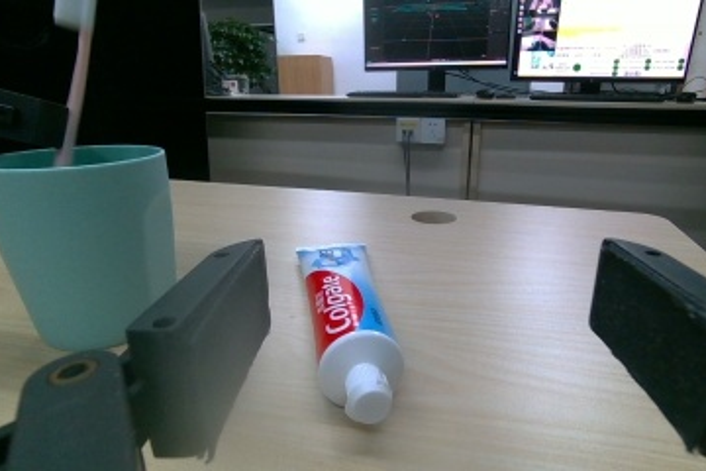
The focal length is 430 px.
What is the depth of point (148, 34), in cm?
118.2
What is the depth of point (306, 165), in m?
1.620
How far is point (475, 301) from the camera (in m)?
0.287
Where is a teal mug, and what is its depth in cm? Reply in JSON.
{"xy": [77, 216], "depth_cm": 20.2}
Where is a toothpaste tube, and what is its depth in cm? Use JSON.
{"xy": [357, 348], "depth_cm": 17.9}
